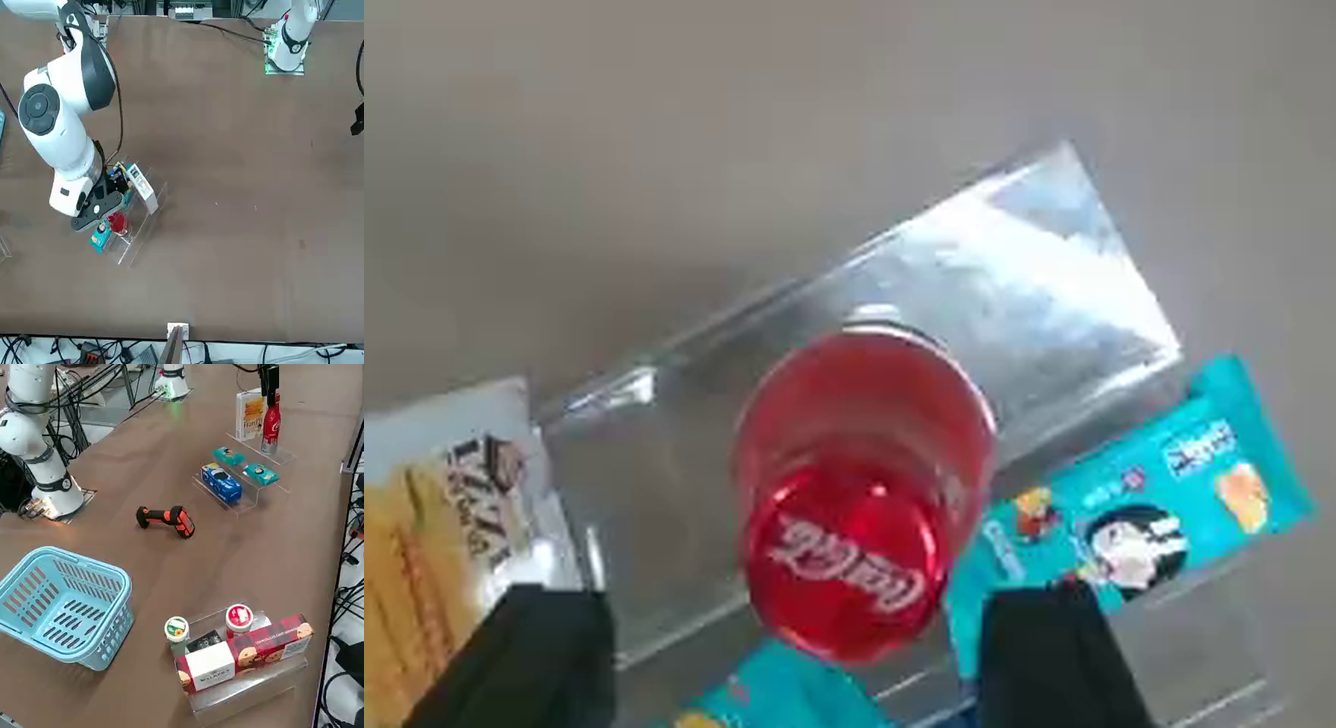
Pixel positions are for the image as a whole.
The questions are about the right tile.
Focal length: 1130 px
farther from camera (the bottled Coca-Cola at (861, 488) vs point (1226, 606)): Point (1226, 606).
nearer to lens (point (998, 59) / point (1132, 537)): Point (1132, 537).
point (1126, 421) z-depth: 16 inches.
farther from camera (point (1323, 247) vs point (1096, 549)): Point (1323, 247).
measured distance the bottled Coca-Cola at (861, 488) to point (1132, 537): 9 inches.
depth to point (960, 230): 13 inches.
